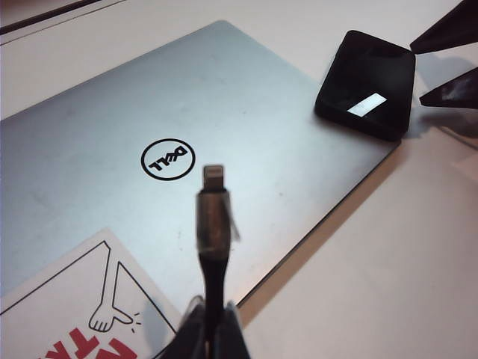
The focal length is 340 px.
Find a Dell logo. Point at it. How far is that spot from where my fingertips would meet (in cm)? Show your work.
Where the fingertips would meet: pixel (212, 316), depth ≈ 9.5 cm
Dell logo: pixel (168, 158), depth ≈ 25.7 cm
Ahead = object depth - fingertip depth = 25.7 - 9.5 = 16.2 cm
Right of the fingertips ≈ -4.9 cm
Down from the fingertips ≈ -5.4 cm
Straight-line distance = sqrt(ahead^2 + right^2 + down^2) = sqrt(16.2^2 + (-4.9)^2 + (-5.4)^2) = 17.8 cm
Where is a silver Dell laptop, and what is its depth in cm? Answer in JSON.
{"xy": [110, 153], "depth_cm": 25.5}
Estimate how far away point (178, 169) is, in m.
0.253
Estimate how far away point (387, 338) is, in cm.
21.7
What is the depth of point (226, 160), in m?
0.262
